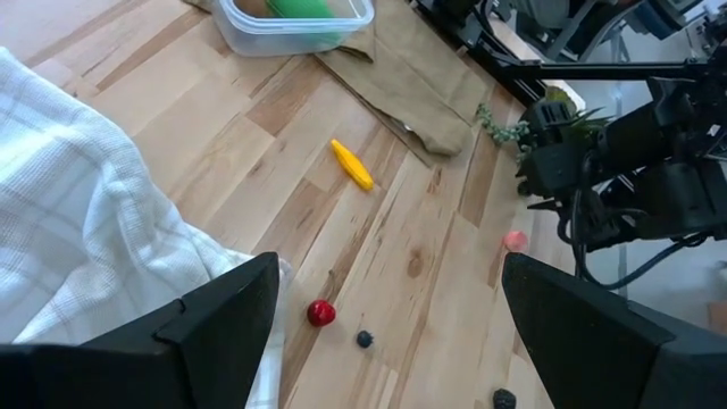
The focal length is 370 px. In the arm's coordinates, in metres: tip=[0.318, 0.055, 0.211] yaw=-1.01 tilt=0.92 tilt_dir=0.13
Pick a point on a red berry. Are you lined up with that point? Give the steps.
Red berry: pixel (322, 311)
Spot straight below the gripper: (240, 346)
Error right in the image ≈ 0.059 m
Error up in the image ≈ 0.029 m
Image right, in the arm's axes = (cos(yaw), sin(yaw)) = (cos(-1.01), sin(-1.01)) = (0.532, -0.847)
Image up, in the arm's axes = (-sin(yaw), cos(yaw)) = (0.847, 0.532)
Move = error right * image right + error up * image up = 0.059 * (0.532, -0.847) + 0.029 * (0.847, 0.532) = (0.056, -0.035) m
New position = tip + move = (0.318, 0.055) + (0.056, -0.035) = (0.374, 0.020) m
Length of the move = sqrt(0.056^2 + (-0.035)^2) = 0.066 m
Lined up (within 0.02 m)? 0.066 >= 0.02, so no
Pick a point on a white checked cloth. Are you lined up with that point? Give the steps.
White checked cloth: pixel (105, 255)
Spot straight below the gripper: (240, 346)
Error right in the image ≈ -0.099 m
Error up in the image ≈ 0.045 m
Image right, in the arm's axes = (cos(yaw), sin(yaw)) = (cos(-1.01), sin(-1.01)) = (0.532, -0.847)
Image up, in the arm's axes = (-sin(yaw), cos(yaw)) = (0.847, 0.532)
Move = error right * image right + error up * image up = -0.099 * (0.532, -0.847) + 0.045 * (0.847, 0.532) = (-0.015, 0.108) m
New position = tip + move = (0.318, 0.055) + (-0.015, 0.108) = (0.303, 0.163) m
Length of the move = sqrt((-0.015)^2 + 0.108^2) = 0.109 m
Lined up (within 0.02 m)? 0.109 >= 0.02, so no
